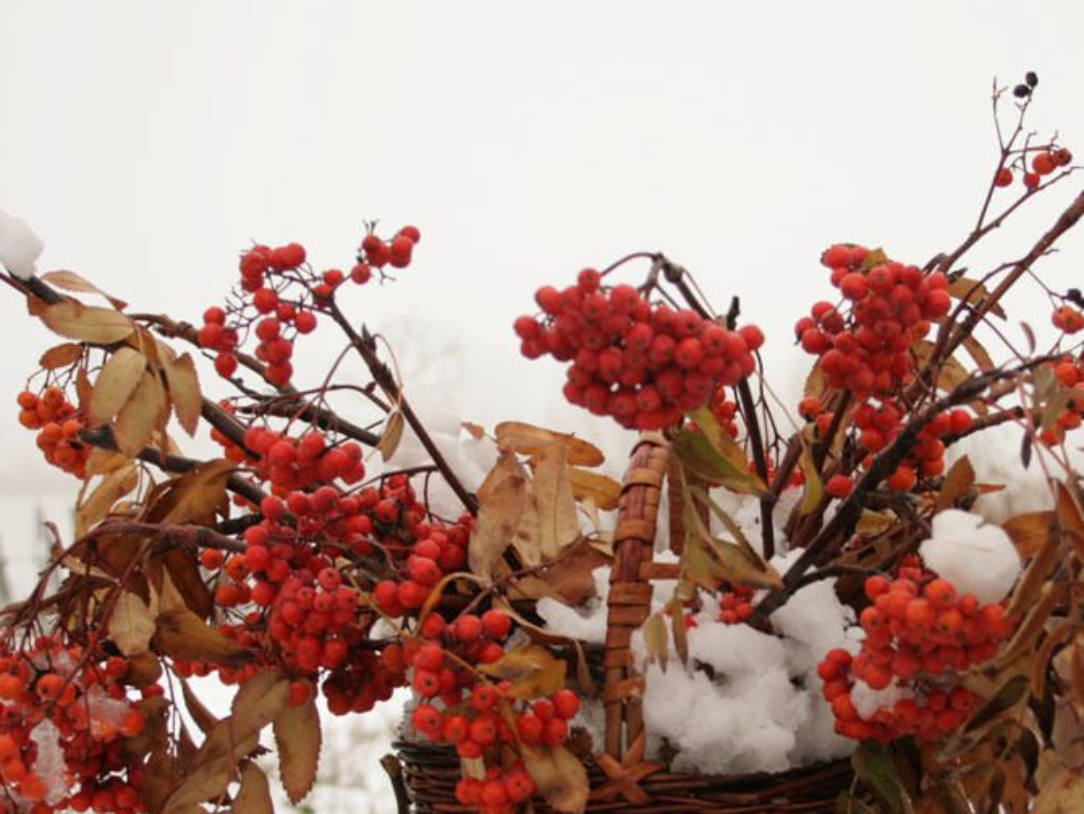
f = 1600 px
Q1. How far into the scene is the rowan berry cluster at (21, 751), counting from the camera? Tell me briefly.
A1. Around 58.7 cm.

